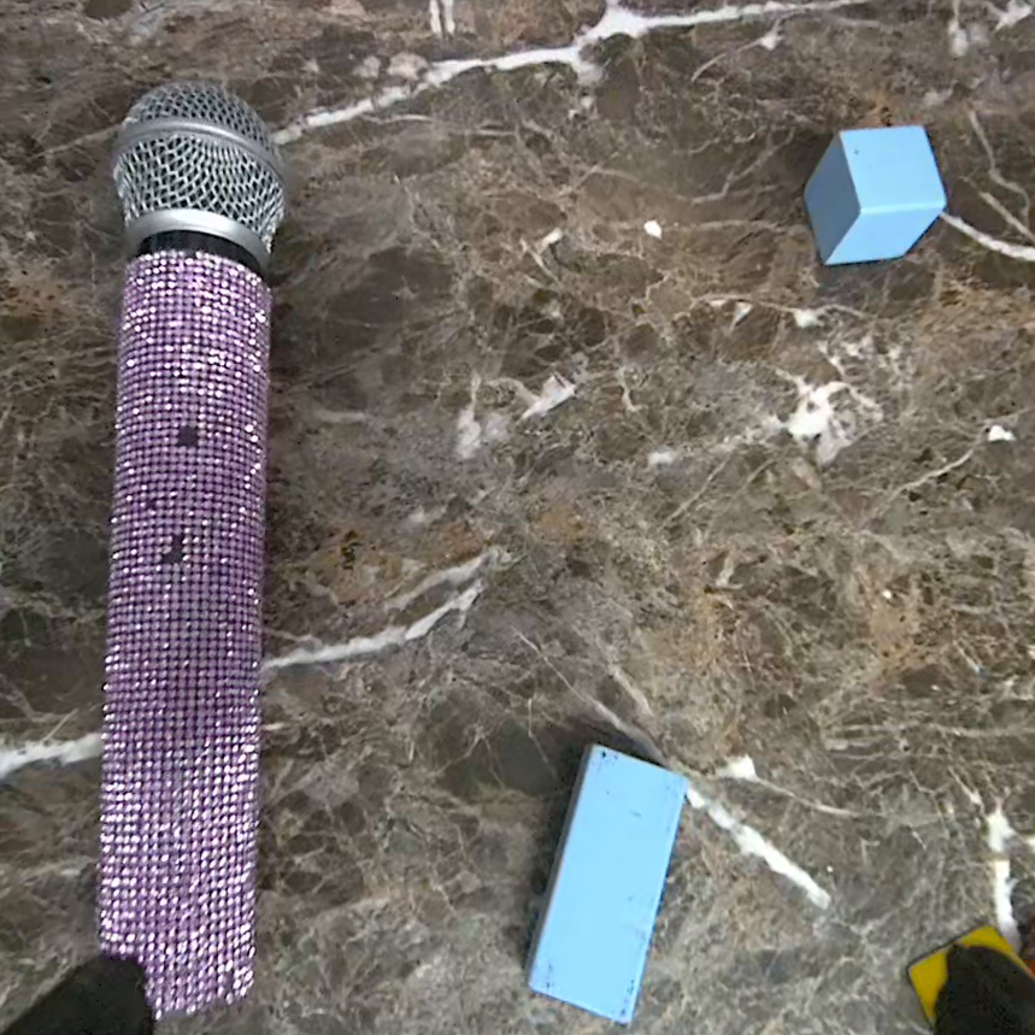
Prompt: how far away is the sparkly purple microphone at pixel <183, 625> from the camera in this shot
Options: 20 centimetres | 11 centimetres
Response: 20 centimetres

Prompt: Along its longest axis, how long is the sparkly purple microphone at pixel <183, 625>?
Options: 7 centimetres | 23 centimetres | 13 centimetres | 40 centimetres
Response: 23 centimetres

